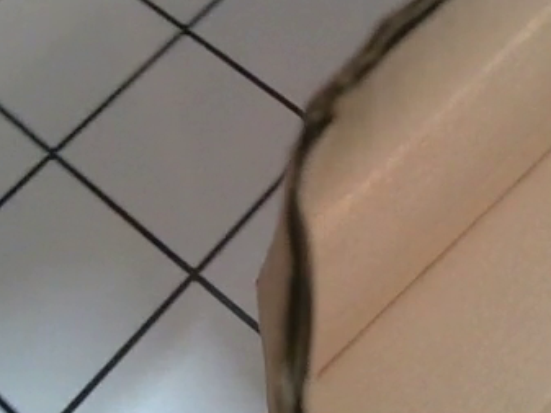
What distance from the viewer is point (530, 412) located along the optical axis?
269 millimetres

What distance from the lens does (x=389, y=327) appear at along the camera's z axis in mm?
278

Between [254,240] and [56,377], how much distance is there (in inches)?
4.34

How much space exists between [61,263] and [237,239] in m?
0.086

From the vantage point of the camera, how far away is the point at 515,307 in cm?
28.2

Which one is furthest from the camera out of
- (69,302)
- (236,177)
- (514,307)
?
(236,177)

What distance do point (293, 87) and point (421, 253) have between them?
132 millimetres

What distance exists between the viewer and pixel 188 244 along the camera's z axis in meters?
0.315

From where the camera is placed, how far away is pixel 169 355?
29.5 cm

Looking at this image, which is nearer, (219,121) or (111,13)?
(219,121)

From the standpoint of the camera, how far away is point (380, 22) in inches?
13.69

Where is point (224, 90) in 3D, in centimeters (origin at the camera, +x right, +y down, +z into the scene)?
(-2.7, -6.2, 34.6)

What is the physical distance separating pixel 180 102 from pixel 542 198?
0.187 m

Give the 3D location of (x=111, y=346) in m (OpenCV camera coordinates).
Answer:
(-0.075, 0.065, 0.296)

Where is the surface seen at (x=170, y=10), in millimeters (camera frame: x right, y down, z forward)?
(-59, -111, 367)

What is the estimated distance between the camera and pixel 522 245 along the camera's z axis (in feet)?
0.951

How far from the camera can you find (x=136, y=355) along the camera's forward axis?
295mm

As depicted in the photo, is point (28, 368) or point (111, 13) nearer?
point (28, 368)

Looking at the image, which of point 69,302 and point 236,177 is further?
point 236,177

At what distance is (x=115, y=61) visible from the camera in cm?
35.5

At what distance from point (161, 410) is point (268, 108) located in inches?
6.29

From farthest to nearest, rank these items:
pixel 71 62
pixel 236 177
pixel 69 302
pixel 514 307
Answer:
pixel 71 62 > pixel 236 177 > pixel 69 302 > pixel 514 307

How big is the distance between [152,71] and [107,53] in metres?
0.029
